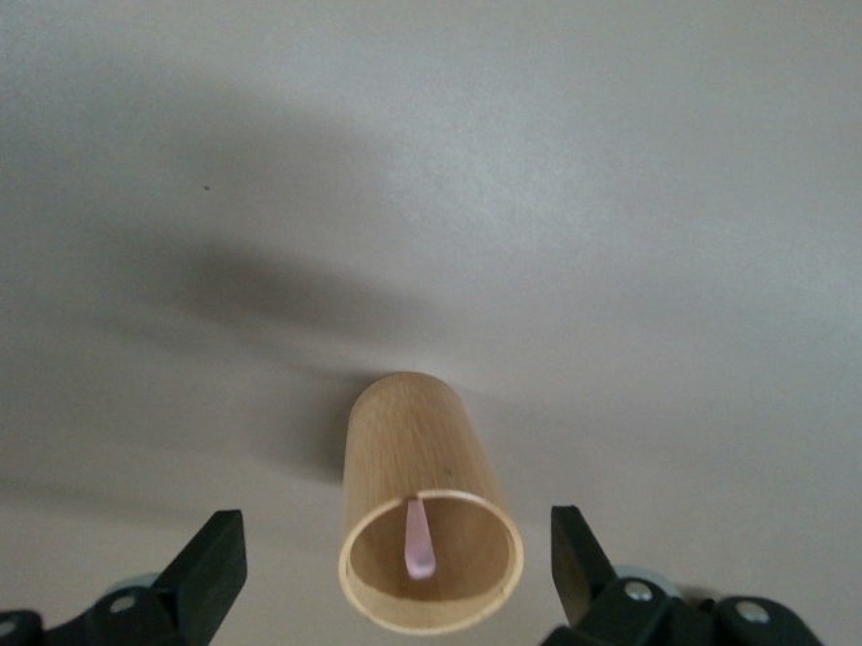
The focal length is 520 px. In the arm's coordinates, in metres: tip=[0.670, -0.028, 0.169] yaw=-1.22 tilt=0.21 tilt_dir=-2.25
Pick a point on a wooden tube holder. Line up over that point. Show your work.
Wooden tube holder: at (414, 447)
Spot straight below the gripper: (383, 345)
Gap right in the picture: about 0.011 m
Gap up in the picture: about -0.023 m
Picture right, in the arm's axes = (cos(yaw), sin(yaw)) = (cos(-1.22), sin(-1.22)) = (0.344, -0.939)
Picture up, in the arm's axes = (-sin(yaw), cos(yaw)) = (0.939, 0.344)
Move = gap right * picture right + gap up * picture up = 0.011 * (0.344, -0.939) + (-0.023) * (0.939, 0.344) = (-0.018, -0.018) m
New position = tip + move = (0.670, -0.028) + (-0.018, -0.018) = (0.652, -0.046) m
Distance to move = sqrt((-0.018)^2 + (-0.018)^2) = 0.025 m
Lined up to begin with (within 0.02 m)? 0.025 >= 0.02, so no
